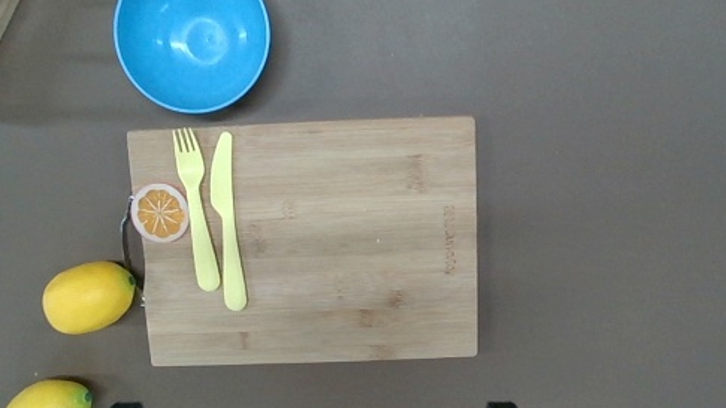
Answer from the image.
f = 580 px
Suppose the robot's fingers can barely span the blue bowl at <190, 26>. Would they span the orange-slice disc at <160, 208>?

Yes.

With y measured upward from the image's bottom edge, is the y of the orange-slice disc at <160, 208> greater than the y of the yellow plastic knife at <233, 278>?

Yes.

Which way does the orange-slice disc at <160, 208> travel if it's shoved outward, away from the photo's middle, right or left?

Left.

